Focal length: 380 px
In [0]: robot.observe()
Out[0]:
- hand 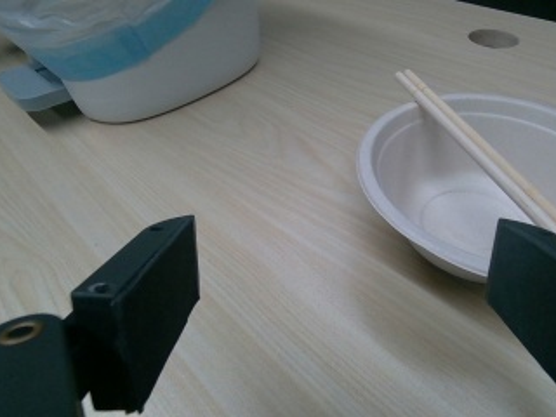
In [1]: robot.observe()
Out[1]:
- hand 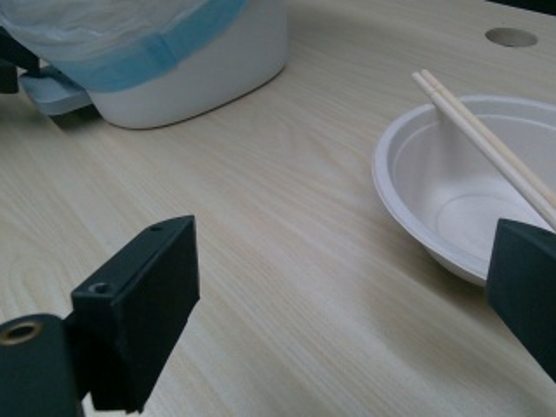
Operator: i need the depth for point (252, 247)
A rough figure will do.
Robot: 206 mm
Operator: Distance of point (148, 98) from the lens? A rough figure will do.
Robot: 274 mm
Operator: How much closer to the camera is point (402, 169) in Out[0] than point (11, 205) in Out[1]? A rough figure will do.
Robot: 36 mm
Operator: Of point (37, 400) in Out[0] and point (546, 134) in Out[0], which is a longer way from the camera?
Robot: point (546, 134) in Out[0]
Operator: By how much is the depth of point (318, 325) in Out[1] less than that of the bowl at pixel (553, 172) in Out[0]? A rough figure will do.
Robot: 26 mm
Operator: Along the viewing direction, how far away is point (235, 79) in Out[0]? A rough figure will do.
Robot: 340 mm
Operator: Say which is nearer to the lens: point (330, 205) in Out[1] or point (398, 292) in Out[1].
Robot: point (398, 292) in Out[1]
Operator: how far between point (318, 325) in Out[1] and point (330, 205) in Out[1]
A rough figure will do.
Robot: 76 mm
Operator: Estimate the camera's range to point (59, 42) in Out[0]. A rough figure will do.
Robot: 236 mm
